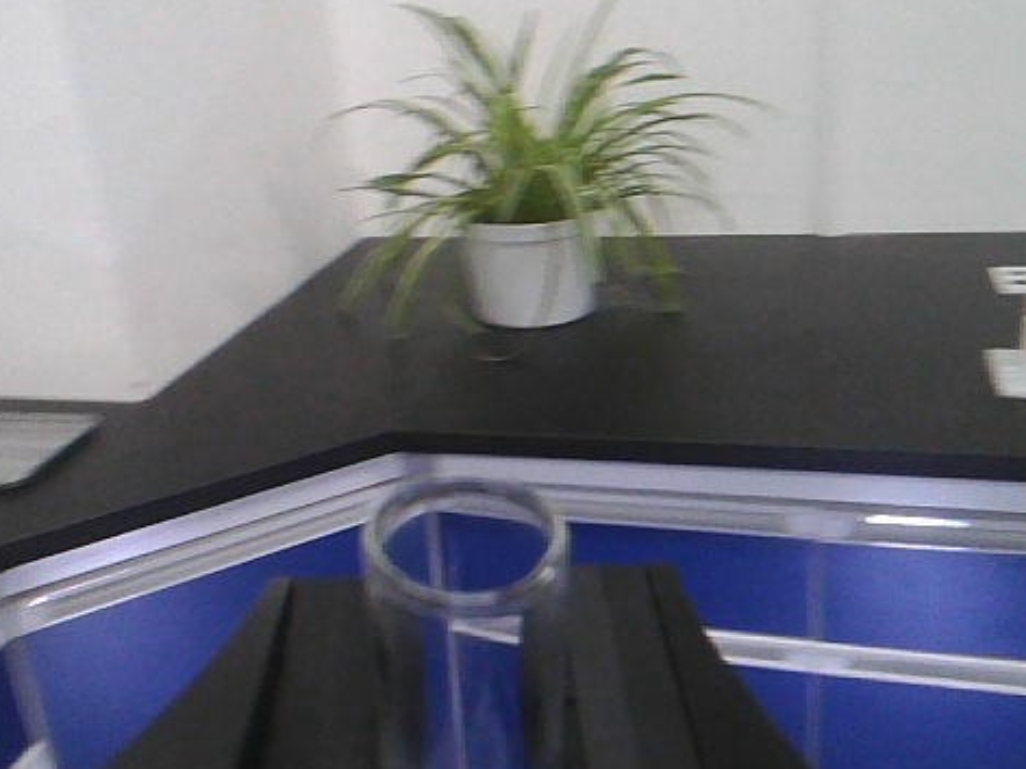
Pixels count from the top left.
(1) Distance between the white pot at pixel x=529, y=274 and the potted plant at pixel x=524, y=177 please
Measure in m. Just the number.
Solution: 0.115
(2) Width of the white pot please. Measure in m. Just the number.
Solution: 0.147
